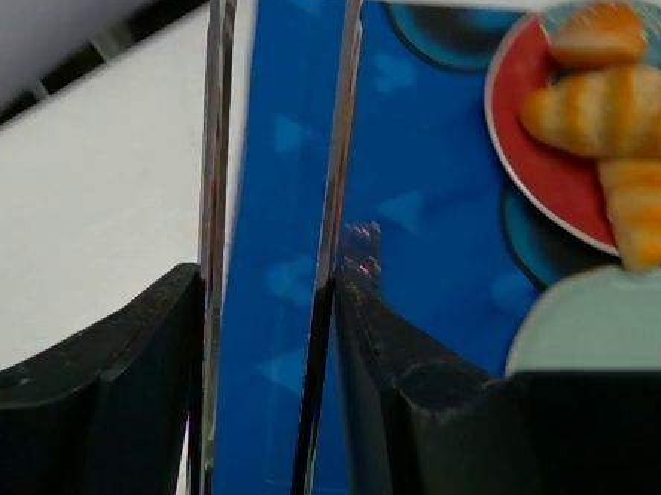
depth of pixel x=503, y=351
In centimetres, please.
40.6
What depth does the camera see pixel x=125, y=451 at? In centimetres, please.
8.0
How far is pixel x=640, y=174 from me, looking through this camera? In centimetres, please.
39.3
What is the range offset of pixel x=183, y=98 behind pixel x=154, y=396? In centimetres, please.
34.3
